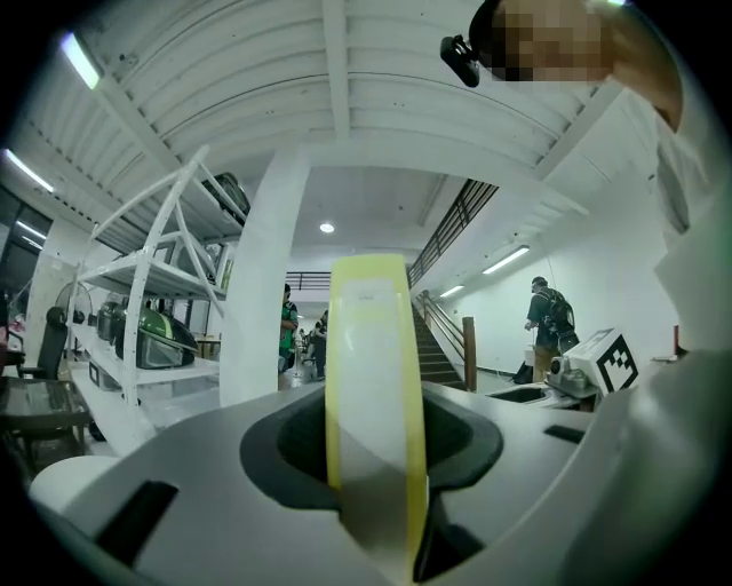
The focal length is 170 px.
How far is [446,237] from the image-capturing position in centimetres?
370.6

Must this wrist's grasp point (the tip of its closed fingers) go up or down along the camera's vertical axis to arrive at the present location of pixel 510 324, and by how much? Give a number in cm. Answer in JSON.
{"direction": "down", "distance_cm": 55.9}

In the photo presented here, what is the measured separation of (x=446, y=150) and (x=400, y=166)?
425mm

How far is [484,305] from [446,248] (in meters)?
1.73

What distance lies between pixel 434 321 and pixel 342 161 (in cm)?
397.5

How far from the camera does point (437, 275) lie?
4.11 m

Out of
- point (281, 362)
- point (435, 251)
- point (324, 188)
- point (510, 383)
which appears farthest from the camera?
point (324, 188)

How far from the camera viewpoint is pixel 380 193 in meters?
5.37

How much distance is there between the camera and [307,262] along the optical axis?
7.19m

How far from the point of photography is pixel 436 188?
5.03 meters

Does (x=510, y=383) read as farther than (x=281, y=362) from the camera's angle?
Yes

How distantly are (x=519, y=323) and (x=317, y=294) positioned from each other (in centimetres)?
646.5

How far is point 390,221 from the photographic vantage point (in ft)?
21.92

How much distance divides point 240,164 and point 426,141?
5.358 feet

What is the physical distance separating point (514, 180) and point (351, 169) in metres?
4.56

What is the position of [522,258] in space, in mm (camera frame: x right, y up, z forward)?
(2957, 708, 2650)

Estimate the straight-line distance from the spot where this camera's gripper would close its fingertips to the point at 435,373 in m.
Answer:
3.30

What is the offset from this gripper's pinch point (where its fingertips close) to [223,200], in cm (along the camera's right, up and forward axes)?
(-79.7, 56.4, 59.3)

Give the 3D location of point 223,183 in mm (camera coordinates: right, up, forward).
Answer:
(-803, 615, 685)

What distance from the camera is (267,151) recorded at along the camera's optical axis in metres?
1.06

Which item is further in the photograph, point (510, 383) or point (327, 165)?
point (510, 383)

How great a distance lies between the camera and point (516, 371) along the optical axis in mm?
2598

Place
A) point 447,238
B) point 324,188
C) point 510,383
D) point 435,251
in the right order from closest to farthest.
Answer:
point 510,383, point 447,238, point 435,251, point 324,188

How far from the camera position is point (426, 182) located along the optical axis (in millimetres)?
4851

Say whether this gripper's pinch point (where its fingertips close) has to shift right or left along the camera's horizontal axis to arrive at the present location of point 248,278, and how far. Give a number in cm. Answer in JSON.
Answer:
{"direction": "left", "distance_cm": 61.9}

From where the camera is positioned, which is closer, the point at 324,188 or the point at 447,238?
the point at 447,238

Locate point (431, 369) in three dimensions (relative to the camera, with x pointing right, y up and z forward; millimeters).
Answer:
(1174, -1395, 2976)
